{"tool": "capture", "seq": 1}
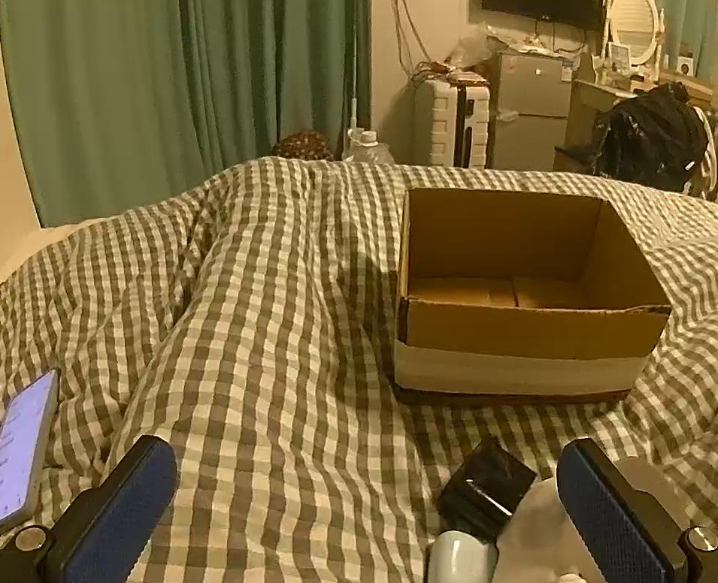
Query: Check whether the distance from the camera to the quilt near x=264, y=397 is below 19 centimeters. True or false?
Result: false
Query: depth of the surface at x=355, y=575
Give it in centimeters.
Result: 20.6
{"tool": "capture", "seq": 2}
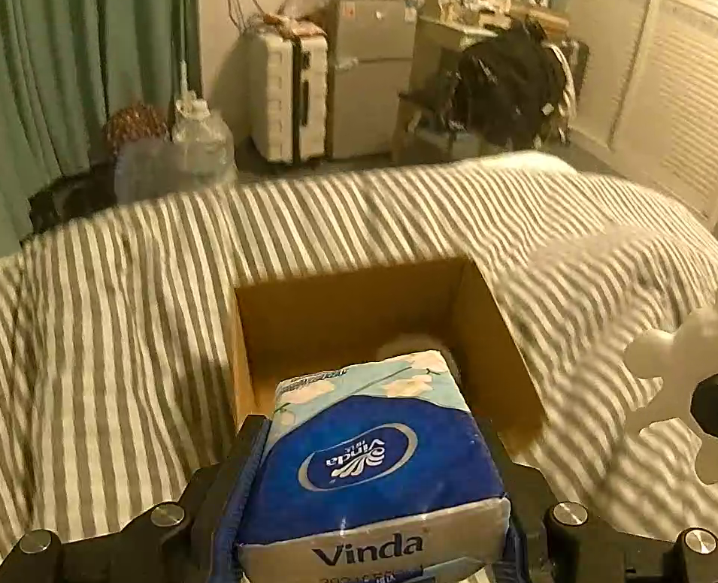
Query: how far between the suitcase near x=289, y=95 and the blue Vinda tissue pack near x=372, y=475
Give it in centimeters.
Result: 193.5
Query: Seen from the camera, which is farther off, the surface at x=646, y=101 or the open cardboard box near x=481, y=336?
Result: surface at x=646, y=101
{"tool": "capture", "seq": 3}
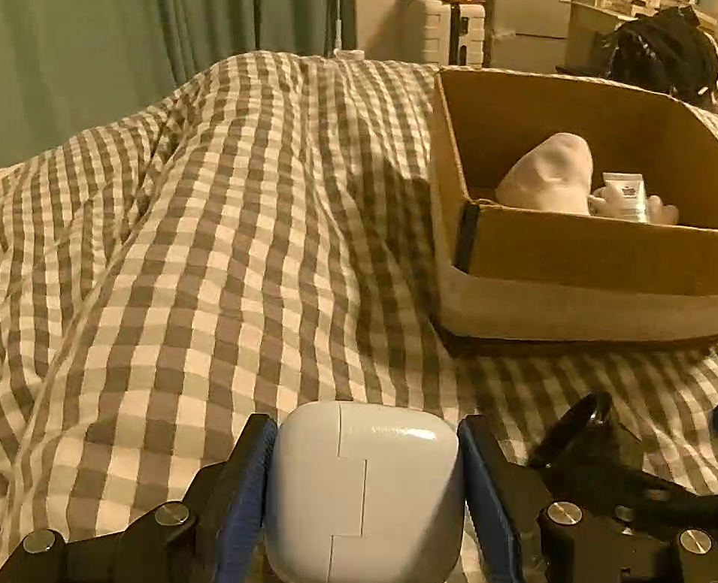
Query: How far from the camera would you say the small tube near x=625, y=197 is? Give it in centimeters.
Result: 28.7
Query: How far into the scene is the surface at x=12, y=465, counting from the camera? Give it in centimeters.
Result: 16.6
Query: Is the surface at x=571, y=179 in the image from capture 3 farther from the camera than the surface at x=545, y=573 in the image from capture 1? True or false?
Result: true
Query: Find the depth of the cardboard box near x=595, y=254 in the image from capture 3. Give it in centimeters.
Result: 20.1
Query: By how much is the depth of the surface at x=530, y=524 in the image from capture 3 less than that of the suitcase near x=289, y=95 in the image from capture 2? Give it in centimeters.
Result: 172.6
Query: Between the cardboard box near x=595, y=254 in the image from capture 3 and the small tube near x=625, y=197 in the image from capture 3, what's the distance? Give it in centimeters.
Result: 12.5
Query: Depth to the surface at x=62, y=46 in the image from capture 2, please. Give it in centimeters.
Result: 153.1
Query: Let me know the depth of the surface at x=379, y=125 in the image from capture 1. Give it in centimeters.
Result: 228.5
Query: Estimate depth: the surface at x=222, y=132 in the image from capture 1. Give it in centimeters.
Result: 221.0
